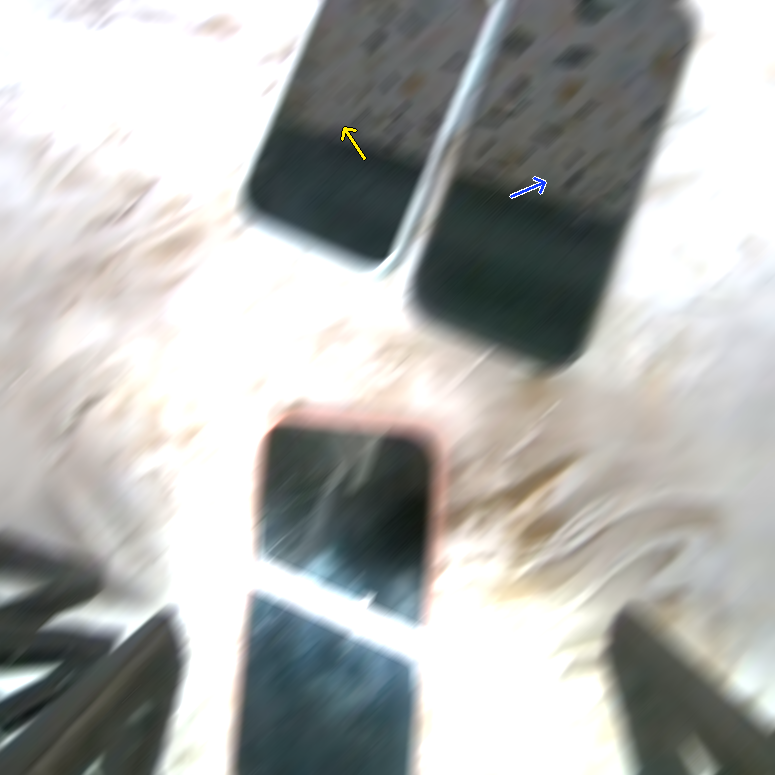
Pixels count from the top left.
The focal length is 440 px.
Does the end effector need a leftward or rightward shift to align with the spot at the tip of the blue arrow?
right
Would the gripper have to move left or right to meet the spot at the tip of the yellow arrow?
left
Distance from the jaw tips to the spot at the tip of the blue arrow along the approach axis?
approx. 12.7cm
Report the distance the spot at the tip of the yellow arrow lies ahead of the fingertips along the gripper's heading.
approx. 14.6cm
